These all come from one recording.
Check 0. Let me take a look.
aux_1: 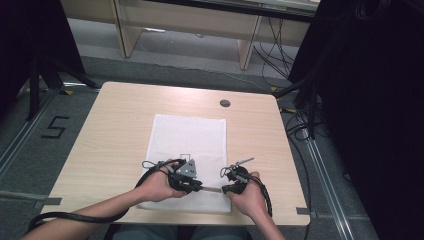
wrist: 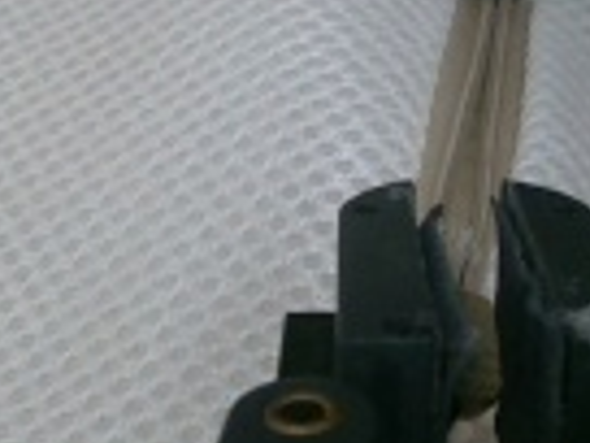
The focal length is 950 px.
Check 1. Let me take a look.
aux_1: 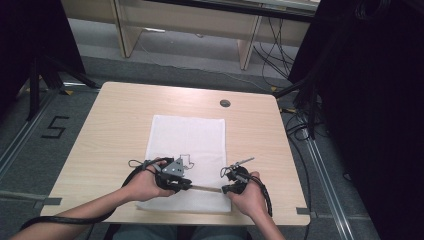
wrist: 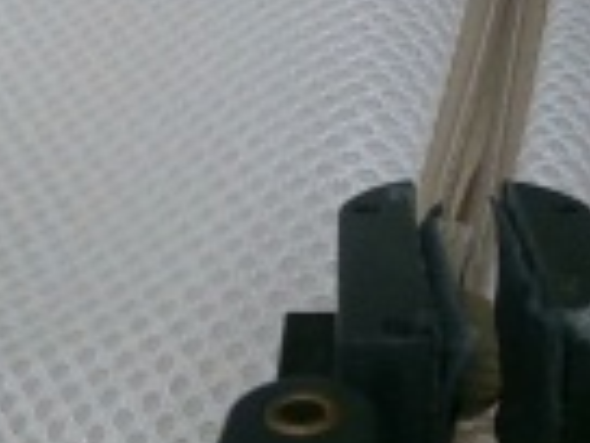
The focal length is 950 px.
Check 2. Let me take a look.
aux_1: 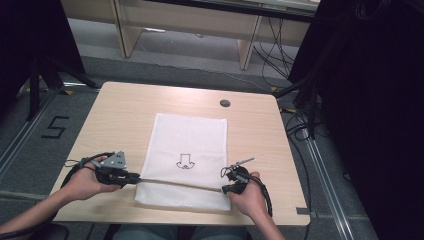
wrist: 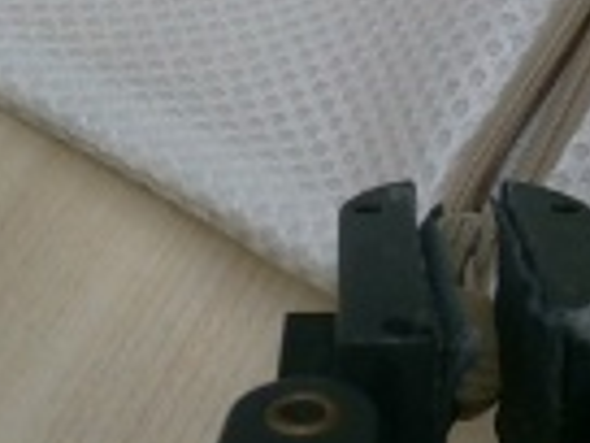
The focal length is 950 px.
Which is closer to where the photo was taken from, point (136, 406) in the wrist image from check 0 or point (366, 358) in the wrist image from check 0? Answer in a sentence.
Pretty sure it's point (366, 358) in the wrist image from check 0.

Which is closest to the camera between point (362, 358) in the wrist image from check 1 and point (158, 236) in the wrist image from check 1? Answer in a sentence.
Point (362, 358) in the wrist image from check 1 is closer to the camera.

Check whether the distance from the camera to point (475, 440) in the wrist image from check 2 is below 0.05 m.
No.

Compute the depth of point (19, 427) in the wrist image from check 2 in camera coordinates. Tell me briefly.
0.14 m.

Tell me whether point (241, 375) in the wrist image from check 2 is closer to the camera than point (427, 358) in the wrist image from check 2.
No.

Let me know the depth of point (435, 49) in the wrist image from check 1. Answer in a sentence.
I'd say 0.18 m.

